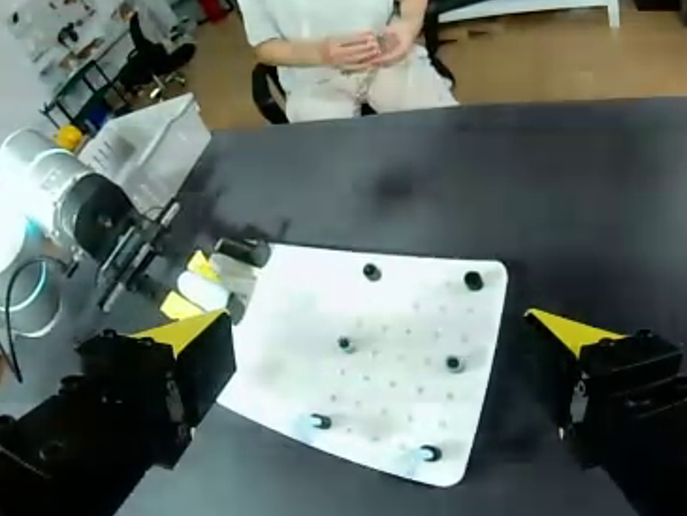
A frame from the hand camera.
the pegboard at (377, 362)/pixel (207, 76) closer to camera = The pegboard at (377, 362)
pixel (330, 21)/pixel (473, 34) closer to camera = Pixel (330, 21)
pixel (247, 6)/pixel (667, 72) closer to camera = Pixel (247, 6)
pixel (142, 392)/pixel (251, 241) closer to camera = Pixel (142, 392)
